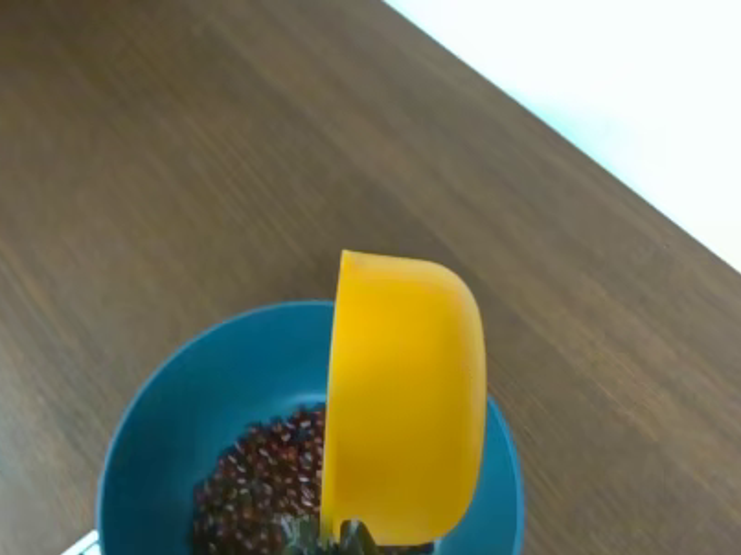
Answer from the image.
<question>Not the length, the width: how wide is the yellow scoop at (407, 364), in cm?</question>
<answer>roughly 3.0 centimeters</answer>
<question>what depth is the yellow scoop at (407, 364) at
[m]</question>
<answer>Around 0.107 meters.</answer>
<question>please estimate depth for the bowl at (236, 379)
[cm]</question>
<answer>I'd say 29.6 centimeters.</answer>
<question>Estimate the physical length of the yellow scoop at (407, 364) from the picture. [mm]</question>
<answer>It comes to about 56 millimeters.</answer>
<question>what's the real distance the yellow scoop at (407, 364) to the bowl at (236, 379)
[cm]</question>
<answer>I'd say 20.0 centimeters.</answer>
